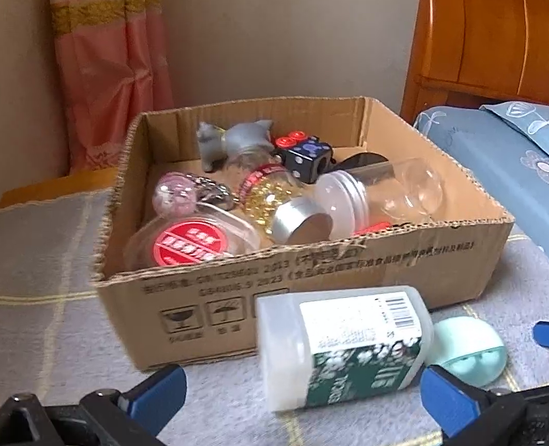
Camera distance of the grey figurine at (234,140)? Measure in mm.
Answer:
The depth is 362 millimeters.
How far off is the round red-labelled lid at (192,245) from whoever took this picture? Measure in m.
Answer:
Approximately 0.23 meters.
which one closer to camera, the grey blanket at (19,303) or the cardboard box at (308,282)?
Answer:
Should be the cardboard box.
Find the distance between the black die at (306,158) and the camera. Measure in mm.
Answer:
I'd estimate 351 millimeters.
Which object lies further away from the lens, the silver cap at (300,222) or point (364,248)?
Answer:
The silver cap at (300,222) is the more distant one.
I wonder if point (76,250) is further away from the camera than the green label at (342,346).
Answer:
yep
